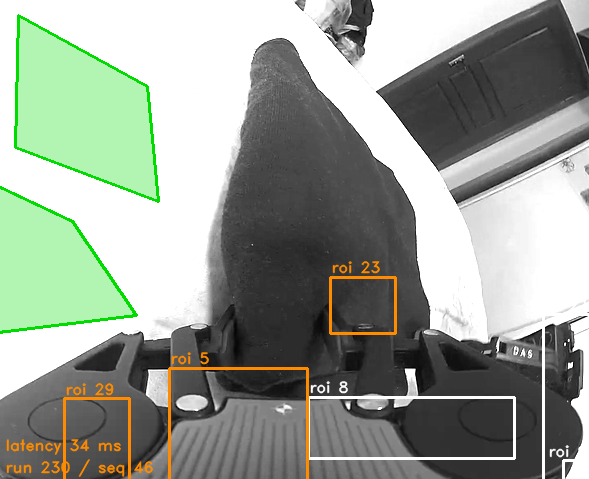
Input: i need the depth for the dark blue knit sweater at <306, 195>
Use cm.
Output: 16.5
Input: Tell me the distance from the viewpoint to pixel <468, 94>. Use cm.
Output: 194.4
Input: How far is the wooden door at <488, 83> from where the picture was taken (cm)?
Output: 182.0
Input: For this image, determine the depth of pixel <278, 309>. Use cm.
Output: 13.6
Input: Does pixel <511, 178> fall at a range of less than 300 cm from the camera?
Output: Yes.
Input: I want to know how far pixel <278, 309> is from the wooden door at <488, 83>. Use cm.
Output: 256.8
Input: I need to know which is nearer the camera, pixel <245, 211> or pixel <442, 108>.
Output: pixel <245, 211>
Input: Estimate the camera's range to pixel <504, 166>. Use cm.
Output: 125.0
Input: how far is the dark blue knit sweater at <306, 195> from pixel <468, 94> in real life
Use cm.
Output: 248.5
